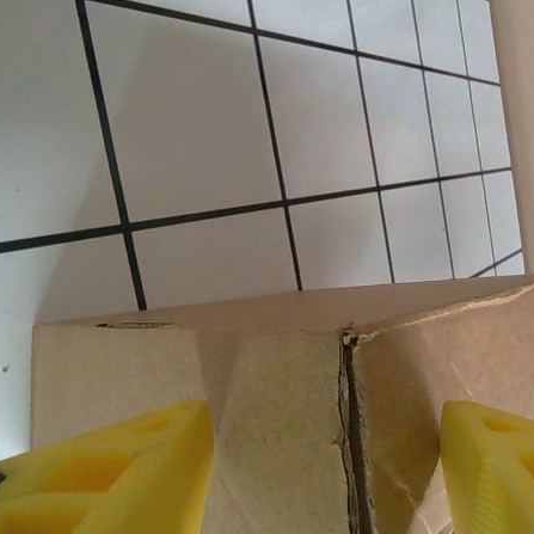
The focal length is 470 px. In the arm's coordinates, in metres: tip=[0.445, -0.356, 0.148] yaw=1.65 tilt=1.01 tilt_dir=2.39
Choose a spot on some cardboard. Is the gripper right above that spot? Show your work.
Cardboard: pixel (327, 384)
Spot straight below the gripper: (323, 422)
Gap right in the picture ≈ -0.009 m
Gap up in the picture ≈ 0.009 m
Picture right, in the arm's axes = (cos(yaw), sin(yaw)) = (cos(1.65), sin(1.65)) = (-0.079, 0.997)
Picture up, in the arm's axes = (-sin(yaw), cos(yaw)) = (-0.997, -0.079)
Move = gap right × picture right + gap up × picture up = -0.009 × (-0.079, 0.997) + 0.009 × (-0.997, -0.079) = (-0.008, -0.010) m
Target = tip + move = (0.445, -0.356) + (-0.008, -0.010) = (0.437, -0.366) m
Distance to move = √((-0.008)² + (-0.010)²) = 0.013 m
Lined up (within 0.02 m)? 0.013 < 0.02, so yes
